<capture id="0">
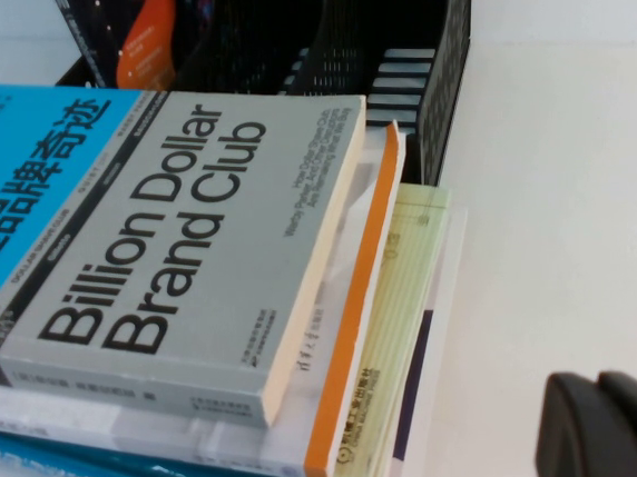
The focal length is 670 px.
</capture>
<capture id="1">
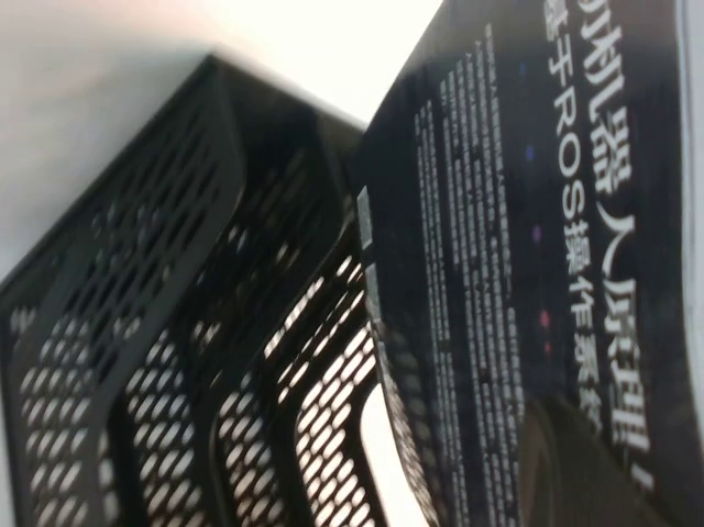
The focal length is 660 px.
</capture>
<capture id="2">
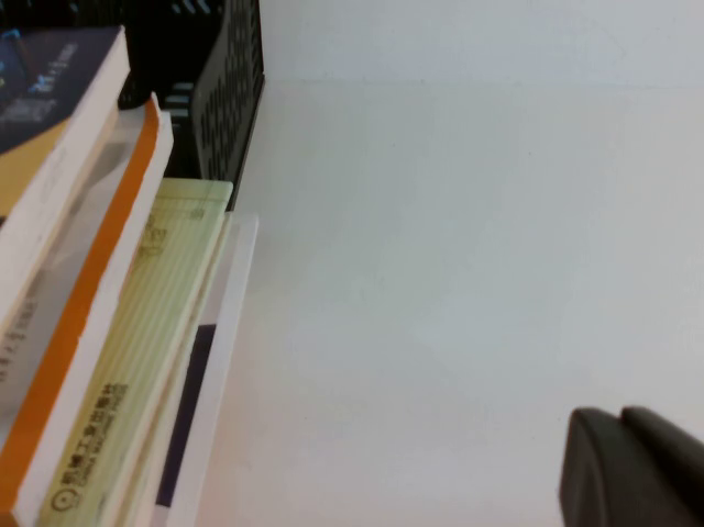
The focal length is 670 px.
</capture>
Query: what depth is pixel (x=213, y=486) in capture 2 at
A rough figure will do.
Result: 28 cm
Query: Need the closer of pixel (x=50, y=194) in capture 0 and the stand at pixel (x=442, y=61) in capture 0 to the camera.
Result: Pixel (x=50, y=194) in capture 0
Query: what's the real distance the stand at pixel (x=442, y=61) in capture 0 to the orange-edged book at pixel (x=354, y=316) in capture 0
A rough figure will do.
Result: 23 cm
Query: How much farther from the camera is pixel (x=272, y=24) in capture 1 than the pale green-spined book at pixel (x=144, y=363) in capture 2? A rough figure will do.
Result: 18 cm
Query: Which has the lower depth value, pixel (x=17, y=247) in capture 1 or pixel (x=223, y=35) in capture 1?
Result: Pixel (x=223, y=35) in capture 1
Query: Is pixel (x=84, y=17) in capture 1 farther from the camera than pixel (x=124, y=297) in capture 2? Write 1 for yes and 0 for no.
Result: 1
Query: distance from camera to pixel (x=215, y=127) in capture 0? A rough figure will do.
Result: 34 cm
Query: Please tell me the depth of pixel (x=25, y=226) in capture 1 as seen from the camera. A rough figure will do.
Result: 46 cm
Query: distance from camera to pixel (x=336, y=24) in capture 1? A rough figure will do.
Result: 42 cm
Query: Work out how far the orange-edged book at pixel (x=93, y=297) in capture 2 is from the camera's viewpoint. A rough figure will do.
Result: 20 cm
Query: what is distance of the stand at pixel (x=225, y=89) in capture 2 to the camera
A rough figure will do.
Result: 40 cm
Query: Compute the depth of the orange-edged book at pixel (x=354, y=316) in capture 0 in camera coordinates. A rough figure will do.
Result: 28 cm
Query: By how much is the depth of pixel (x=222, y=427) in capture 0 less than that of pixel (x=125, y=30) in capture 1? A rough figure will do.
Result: 11 cm
